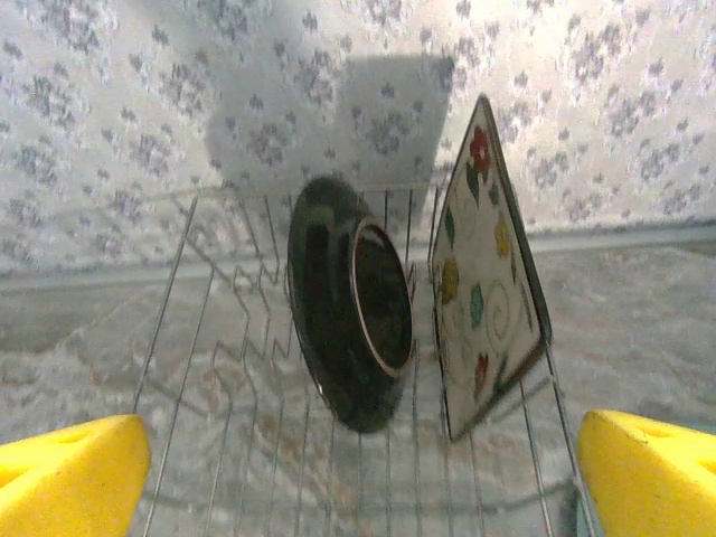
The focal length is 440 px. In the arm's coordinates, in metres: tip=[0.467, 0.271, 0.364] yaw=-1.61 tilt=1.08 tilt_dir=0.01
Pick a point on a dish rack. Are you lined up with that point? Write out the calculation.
Dish rack: pixel (254, 459)
Spot straight below the gripper: below the image
Offset right in the image ≈ -0.137 m
Offset up in the image ≈ 0.075 m
Image right, in the arm's axes = (cos(yaw), sin(yaw)) = (cos(-1.61), sin(-1.61)) = (-0.039, -0.999)
Image up, in the arm's axes = (-sin(yaw), cos(yaw)) = (0.999, -0.039)
Move = offset right × image right + offset up × image up = -0.137 × (-0.039, -0.999) + 0.075 × (0.999, -0.039) = (0.080, 0.134) m
Goal = tip + move = (0.467, 0.271) + (0.080, 0.134) = (0.547, 0.405) m
Distance to move = √(0.080² + 0.134²) = 0.156 m
Lined up (within 0.02 m)? 0.156 ≥ 0.02, so no
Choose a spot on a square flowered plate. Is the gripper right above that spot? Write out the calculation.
Square flowered plate: pixel (493, 330)
Spot straight below the gripper: below the image
Offset right in the image ≈ 0.076 m
Offset up in the image ≈ 0.122 m
Image right, in the arm's axes = (cos(yaw), sin(yaw)) = (cos(-1.61), sin(-1.61)) = (-0.039, -0.999)
Image up, in the arm's axes = (-sin(yaw), cos(yaw)) = (0.999, -0.039)
Move = offset right × image right + offset up × image up = 0.076 × (-0.039, -0.999) + 0.122 × (0.999, -0.039) = (0.119, -0.081) m
Goal = tip + move = (0.467, 0.271) + (0.119, -0.081) = (0.586, 0.190) m
Distance to move = √(0.119² + (-0.081)²) = 0.144 m
Lined up (within 0.02 m)? 0.144 ≥ 0.02, so no
